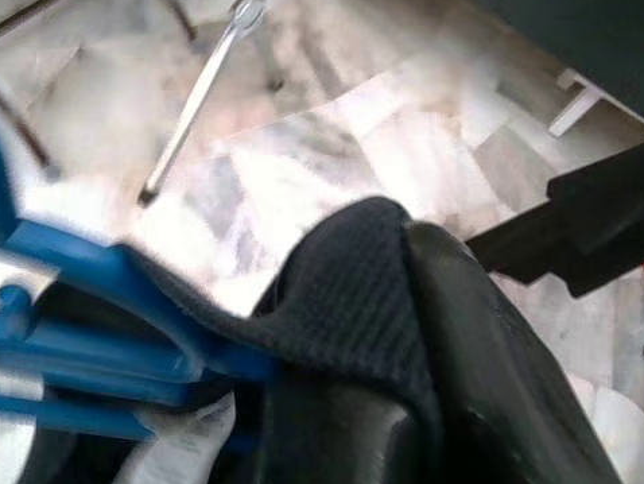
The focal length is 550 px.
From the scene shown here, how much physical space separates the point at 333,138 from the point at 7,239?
3.707 feet

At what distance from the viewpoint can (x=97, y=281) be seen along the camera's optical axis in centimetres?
9.5

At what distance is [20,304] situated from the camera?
116mm

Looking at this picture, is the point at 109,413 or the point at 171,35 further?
the point at 171,35

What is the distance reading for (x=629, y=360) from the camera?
1184mm

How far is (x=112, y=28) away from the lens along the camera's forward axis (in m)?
1.122

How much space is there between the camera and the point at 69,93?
1.011m

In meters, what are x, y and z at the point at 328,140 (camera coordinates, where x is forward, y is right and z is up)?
(1.184, 0.014, 0.217)

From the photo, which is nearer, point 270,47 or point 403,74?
point 270,47

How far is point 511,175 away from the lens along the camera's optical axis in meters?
1.347

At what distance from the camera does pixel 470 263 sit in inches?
2.99

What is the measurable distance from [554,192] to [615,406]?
0.666 m

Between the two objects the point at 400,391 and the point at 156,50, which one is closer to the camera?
the point at 400,391

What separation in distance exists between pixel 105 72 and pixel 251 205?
1.278 ft

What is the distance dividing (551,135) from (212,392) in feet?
5.060

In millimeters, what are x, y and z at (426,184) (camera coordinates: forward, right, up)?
(1228, 234, 129)

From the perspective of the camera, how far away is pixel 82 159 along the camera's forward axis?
95.9cm
